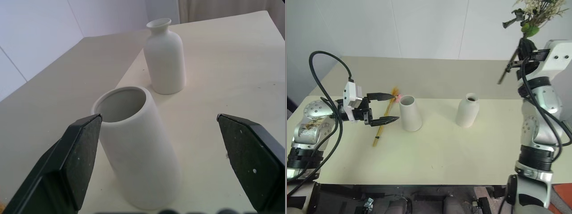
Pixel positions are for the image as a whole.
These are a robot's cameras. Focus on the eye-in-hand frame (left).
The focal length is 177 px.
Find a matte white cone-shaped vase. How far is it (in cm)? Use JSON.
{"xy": [136, 147], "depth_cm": 16.3}
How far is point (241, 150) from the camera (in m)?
0.080
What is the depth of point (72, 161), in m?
0.065
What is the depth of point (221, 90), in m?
0.347
